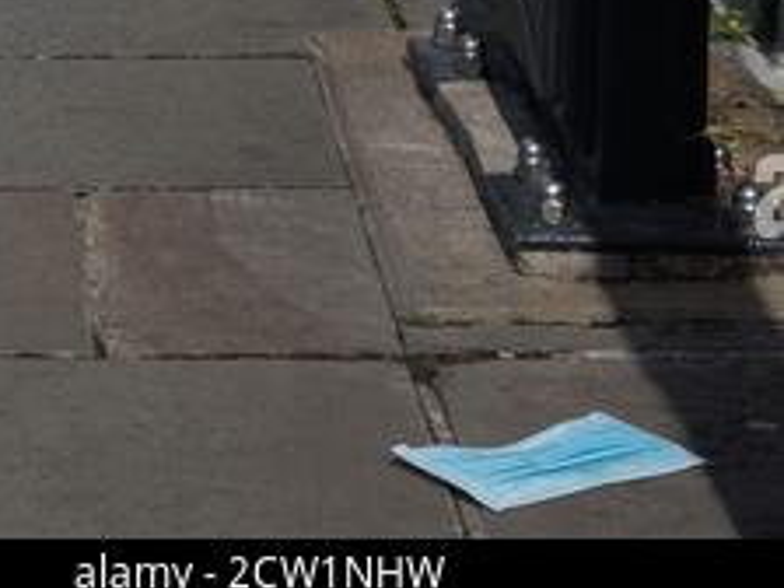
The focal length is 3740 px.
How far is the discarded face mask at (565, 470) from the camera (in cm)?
396.1
